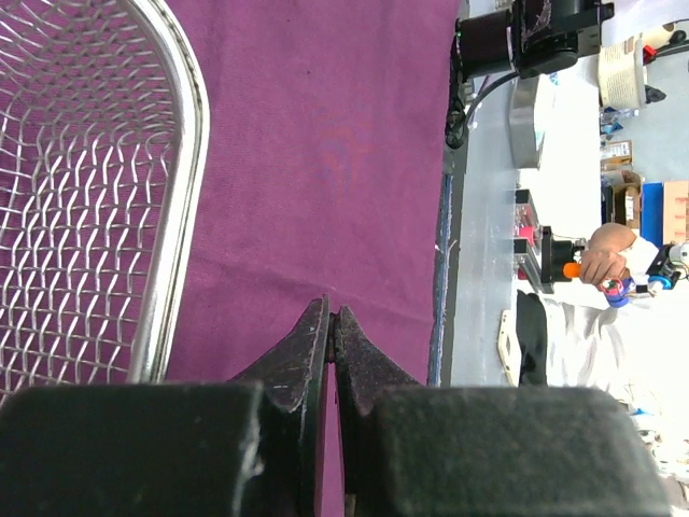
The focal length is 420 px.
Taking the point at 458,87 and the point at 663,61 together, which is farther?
the point at 663,61

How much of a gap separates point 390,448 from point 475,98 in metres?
0.55

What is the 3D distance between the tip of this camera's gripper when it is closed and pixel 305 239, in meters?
0.09

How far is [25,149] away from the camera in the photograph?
0.377 ft

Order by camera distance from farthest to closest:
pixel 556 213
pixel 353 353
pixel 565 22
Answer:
pixel 556 213
pixel 565 22
pixel 353 353

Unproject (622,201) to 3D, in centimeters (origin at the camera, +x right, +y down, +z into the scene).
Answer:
(153.1, -31.7, 223.2)

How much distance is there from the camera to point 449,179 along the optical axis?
1.515 ft

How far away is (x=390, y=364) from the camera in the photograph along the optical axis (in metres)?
0.09

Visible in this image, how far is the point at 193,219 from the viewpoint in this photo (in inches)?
3.44

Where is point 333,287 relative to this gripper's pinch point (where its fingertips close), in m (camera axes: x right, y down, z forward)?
(0.000, -0.004, 0.105)

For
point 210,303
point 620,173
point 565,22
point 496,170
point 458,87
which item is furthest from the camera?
point 620,173

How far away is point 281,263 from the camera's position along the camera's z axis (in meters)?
0.21

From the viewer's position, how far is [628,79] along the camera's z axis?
228.3cm

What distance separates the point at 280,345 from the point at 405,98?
30.3 centimetres

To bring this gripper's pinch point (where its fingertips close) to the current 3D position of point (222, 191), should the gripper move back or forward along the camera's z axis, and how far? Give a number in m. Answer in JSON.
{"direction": "forward", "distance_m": 0.031}

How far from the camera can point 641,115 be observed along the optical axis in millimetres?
2355

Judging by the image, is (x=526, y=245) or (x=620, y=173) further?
(x=620, y=173)

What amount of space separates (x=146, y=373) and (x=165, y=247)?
2.4 centimetres

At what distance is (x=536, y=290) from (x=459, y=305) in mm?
728

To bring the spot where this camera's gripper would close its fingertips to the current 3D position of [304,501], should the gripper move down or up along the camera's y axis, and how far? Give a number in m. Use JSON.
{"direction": "down", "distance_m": 0.023}

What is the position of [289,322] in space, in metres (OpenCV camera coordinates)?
(-0.024, 0.032, 0.218)

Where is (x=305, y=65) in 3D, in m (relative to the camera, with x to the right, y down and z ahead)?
(-0.017, -0.108, 0.232)

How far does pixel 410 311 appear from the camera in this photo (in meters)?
0.36

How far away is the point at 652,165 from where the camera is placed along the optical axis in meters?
2.25

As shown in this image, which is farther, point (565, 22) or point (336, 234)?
point (565, 22)

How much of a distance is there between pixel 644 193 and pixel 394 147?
243.6cm

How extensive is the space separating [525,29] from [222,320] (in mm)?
422
